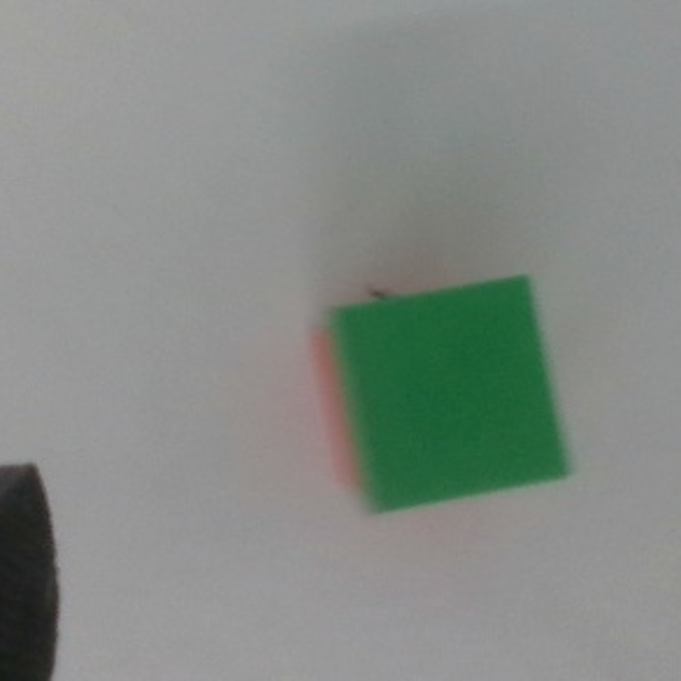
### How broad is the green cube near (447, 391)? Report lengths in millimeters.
It's about 45 mm across.

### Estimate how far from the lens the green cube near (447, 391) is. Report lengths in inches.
That's 9.2 in.

